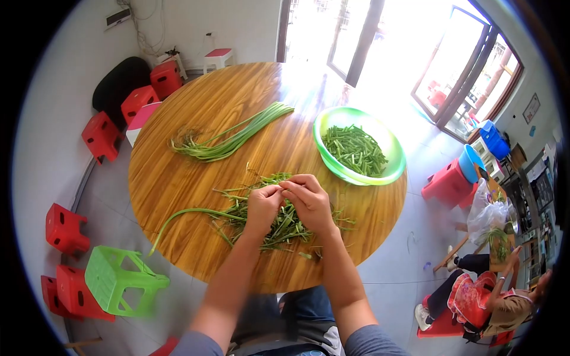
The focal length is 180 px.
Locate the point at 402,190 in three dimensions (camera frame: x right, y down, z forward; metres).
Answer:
(0.375, 0.022, 0.525)

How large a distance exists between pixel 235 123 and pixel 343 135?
368 millimetres

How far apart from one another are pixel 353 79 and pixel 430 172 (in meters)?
1.529

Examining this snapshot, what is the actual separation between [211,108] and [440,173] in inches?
75.84

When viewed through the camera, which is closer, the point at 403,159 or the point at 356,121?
the point at 403,159

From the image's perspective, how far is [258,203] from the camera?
326mm

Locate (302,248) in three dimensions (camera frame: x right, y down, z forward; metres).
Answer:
(0.030, 0.152, 0.409)

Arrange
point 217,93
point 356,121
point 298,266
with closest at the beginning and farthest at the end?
point 298,266 → point 356,121 → point 217,93

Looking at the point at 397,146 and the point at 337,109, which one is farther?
the point at 337,109

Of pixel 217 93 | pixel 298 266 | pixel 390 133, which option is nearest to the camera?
pixel 298 266

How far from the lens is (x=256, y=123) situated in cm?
56.9

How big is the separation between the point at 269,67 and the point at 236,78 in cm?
21.2

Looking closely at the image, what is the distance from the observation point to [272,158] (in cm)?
52.8

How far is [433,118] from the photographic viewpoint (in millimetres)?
2285

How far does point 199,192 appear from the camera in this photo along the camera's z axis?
44.8 cm

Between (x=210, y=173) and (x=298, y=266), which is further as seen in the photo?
(x=210, y=173)

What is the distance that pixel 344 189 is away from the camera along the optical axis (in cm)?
50.0

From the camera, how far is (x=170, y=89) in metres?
1.336

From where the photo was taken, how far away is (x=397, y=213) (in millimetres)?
477

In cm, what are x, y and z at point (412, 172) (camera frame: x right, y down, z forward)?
(132.5, -11.9, 163.9)

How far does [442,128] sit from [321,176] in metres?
3.101

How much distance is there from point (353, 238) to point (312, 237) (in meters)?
0.111

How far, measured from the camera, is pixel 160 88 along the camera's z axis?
1245 mm
